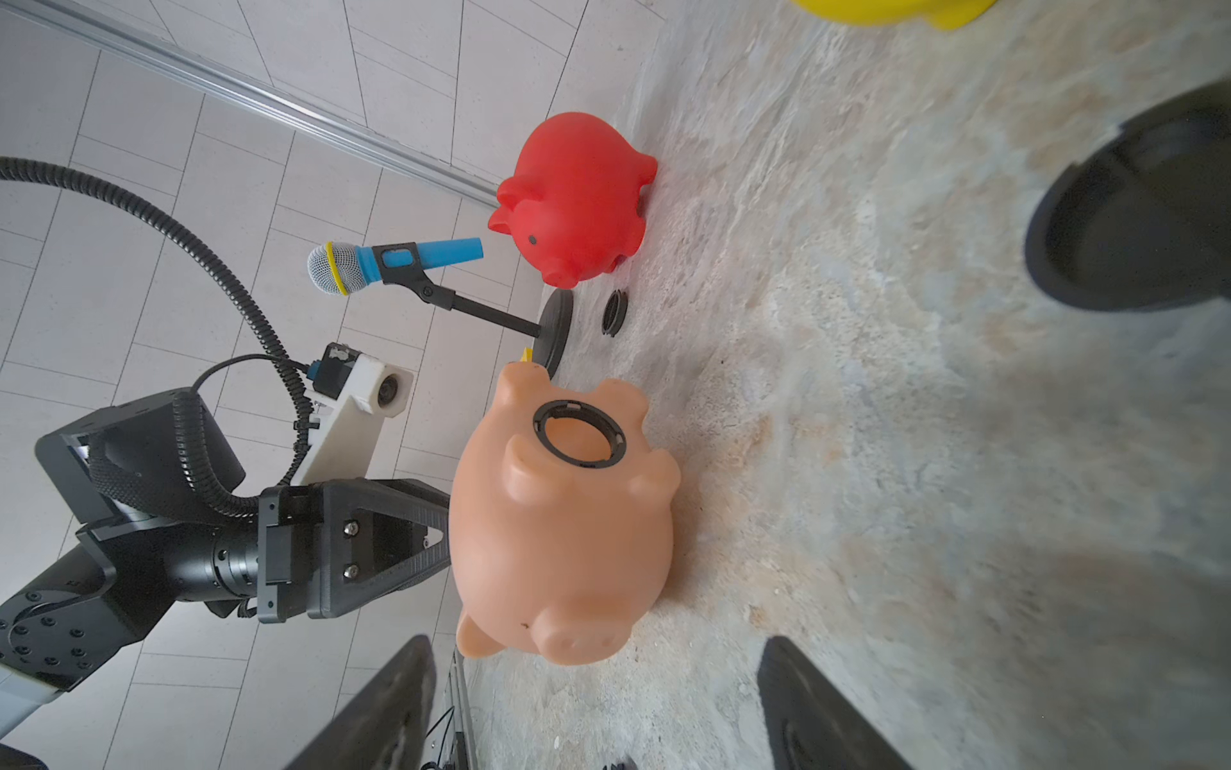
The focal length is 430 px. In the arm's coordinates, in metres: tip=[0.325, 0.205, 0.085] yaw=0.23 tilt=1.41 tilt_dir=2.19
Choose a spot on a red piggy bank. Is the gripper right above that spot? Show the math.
Red piggy bank: at (570, 194)
Where the gripper would land: (846, 684)
Gap right in the picture ≈ -0.051 m
Gap up in the picture ≈ 0.293 m
Picture right, in the arm's axes = (cos(yaw), sin(yaw)) = (cos(0.23), sin(0.23)) = (0.974, 0.228)
Picture up, in the arm's axes = (-sin(yaw), cos(yaw)) = (-0.228, 0.974)
Move = gap right × picture right + gap up × picture up = -0.051 × (0.974, 0.228) + 0.293 × (-0.228, 0.974) = (-0.116, 0.274) m
Target = tip + move = (0.325, 0.205) + (-0.116, 0.274) = (0.209, 0.479) m
Distance to move = √((-0.116)² + 0.274²) = 0.298 m
Lined up (within 0.02 m)? 0.298 ≥ 0.02, so no
